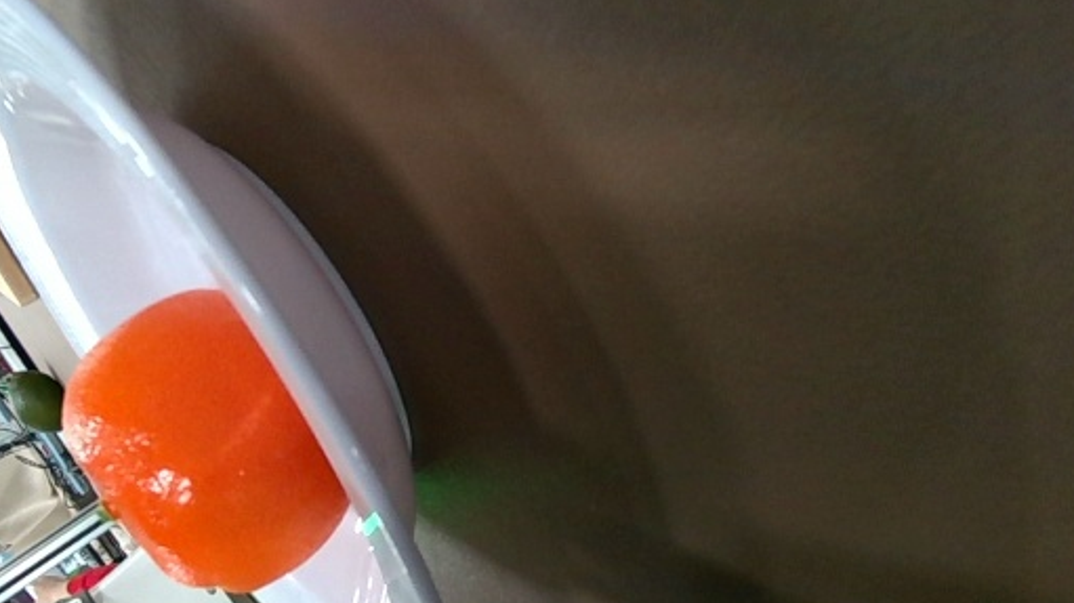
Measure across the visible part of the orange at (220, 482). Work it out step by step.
Real span ≈ 7.0 cm
Endpoints: (118, 328), (282, 575)
Apparent span = √((282 − 118)² + (575 − 328)²) = 296 px
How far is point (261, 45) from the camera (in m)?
0.147
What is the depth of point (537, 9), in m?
0.094
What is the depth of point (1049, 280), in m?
0.067
